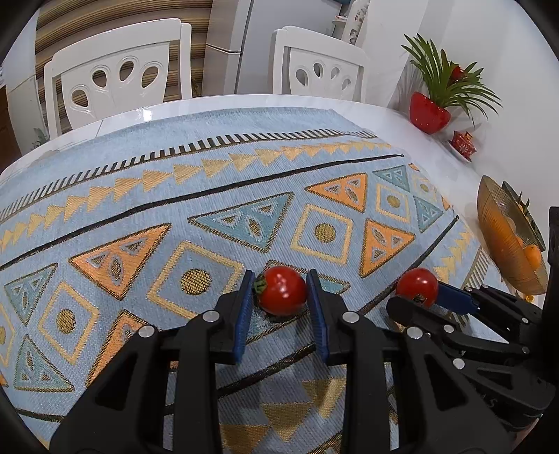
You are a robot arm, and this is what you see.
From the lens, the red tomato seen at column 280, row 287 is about eleven centimetres away.
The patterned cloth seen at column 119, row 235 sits twelve centimetres from the camera.
